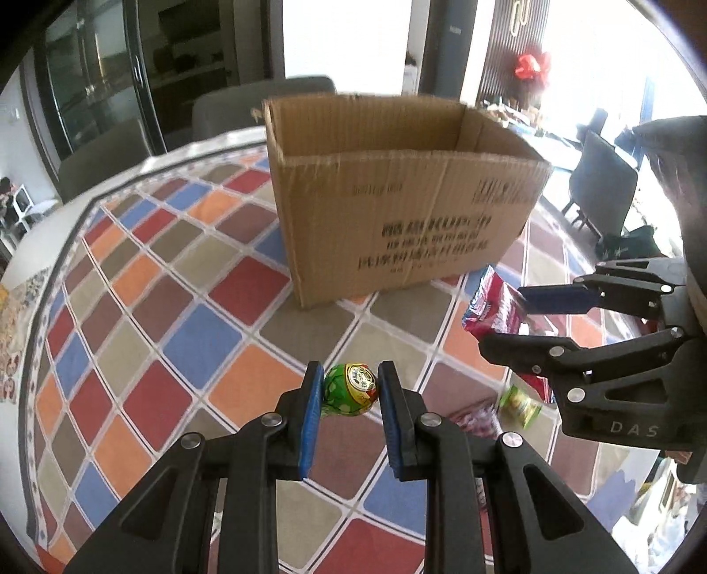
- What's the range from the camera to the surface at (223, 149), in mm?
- 459 mm.
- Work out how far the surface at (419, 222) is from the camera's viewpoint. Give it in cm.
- 19.0 cm.
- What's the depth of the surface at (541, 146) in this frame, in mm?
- 1846 mm.
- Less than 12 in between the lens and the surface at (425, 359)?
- Yes.
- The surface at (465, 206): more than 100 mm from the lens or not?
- Yes.
